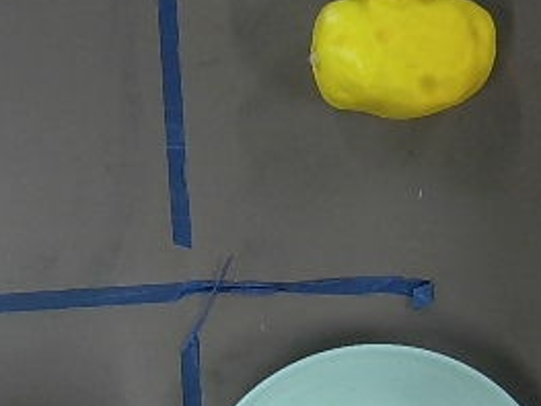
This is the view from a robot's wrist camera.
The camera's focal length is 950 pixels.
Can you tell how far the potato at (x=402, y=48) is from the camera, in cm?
46.0cm.
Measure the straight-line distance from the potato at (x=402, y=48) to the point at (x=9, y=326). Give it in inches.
9.8in.
